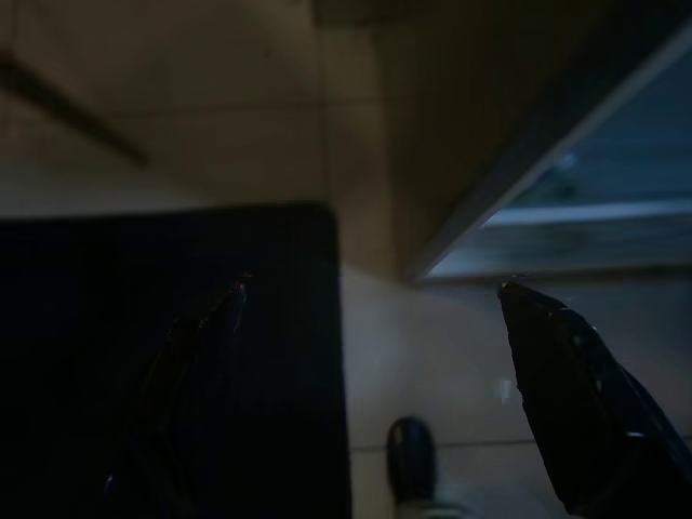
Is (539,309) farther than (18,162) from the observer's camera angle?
No

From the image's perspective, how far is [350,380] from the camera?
0.667 metres

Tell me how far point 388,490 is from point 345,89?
68.6cm

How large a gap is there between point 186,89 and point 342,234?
419mm

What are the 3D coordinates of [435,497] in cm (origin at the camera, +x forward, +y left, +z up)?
(61.5, -12.4, -34.0)

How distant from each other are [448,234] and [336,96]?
0.546 m

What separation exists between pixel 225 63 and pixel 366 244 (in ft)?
1.490

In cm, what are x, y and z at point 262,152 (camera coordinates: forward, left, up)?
(79.7, 15.7, 19.4)

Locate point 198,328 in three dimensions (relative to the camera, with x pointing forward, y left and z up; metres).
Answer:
(0.082, 0.028, -0.013)

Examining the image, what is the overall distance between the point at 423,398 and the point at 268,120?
558 mm

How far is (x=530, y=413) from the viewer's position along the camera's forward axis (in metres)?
0.093

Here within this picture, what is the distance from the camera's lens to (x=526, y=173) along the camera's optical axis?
0.216m

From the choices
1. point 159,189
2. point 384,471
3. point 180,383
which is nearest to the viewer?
point 180,383

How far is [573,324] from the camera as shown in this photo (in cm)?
8.2

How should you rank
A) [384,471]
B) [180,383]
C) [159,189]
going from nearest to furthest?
[180,383] → [384,471] → [159,189]

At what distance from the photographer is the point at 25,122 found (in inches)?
32.11

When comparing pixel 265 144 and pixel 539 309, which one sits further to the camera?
pixel 265 144

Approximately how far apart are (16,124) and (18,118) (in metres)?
0.013

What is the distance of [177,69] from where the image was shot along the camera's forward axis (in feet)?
2.730

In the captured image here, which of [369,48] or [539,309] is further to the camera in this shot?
[369,48]

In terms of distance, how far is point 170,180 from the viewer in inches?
31.27

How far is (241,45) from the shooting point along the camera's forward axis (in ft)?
2.754

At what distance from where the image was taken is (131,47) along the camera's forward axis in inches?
33.14
